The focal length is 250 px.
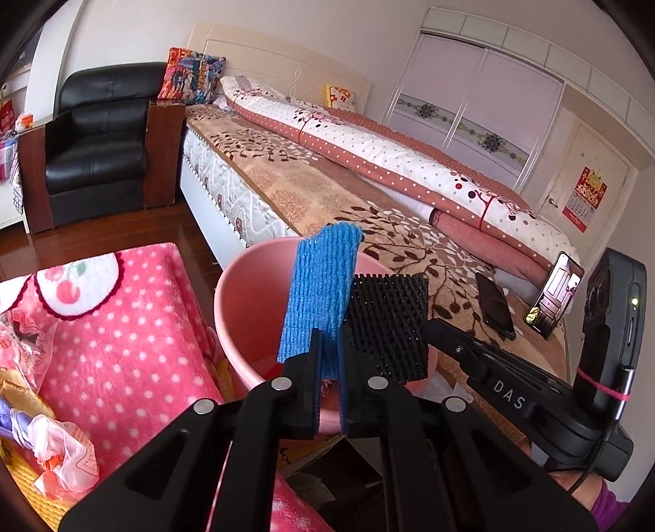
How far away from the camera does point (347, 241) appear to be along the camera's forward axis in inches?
5.45

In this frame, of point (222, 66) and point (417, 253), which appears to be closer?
point (417, 253)

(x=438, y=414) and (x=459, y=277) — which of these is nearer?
(x=438, y=414)

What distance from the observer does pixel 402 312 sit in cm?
19.0

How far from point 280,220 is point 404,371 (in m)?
0.404

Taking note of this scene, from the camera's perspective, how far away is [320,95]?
5.899 ft

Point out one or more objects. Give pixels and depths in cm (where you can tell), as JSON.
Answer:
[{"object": "pink bin", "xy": [245, 319]}, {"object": "blue foam net sleeve", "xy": [321, 295]}, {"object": "table", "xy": [123, 327], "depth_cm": 16.2}]

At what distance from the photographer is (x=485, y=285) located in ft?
1.327

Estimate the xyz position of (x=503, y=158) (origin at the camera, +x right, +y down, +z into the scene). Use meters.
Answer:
(1.677, -1.068, 1.820)

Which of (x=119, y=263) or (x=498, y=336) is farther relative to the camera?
(x=498, y=336)

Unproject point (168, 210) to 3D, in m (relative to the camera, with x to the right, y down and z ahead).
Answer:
(-0.827, -0.307, 1.084)

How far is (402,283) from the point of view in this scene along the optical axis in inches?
7.94

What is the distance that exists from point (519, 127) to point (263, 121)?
7.605 ft

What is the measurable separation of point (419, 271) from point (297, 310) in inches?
11.23

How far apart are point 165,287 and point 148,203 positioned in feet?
3.765

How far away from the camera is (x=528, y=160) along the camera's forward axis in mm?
1637

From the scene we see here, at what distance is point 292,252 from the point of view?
0.301 metres

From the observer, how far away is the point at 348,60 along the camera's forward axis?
1.719 m
